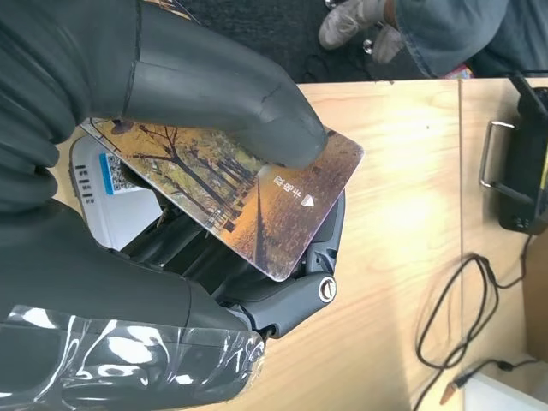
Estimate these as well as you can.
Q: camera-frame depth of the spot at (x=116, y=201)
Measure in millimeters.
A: 210
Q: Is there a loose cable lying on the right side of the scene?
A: Yes, a dark cable is lying there.
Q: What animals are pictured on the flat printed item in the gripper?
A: The printed picture is of autumn trees, and no animals are apparent in it.
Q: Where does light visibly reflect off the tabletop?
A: There is a bright glare on the upper right part of the tabletop.
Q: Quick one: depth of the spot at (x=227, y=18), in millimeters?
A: 1092
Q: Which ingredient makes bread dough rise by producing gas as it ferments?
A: Yeast
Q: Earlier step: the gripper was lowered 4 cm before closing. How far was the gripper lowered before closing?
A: 4 cm
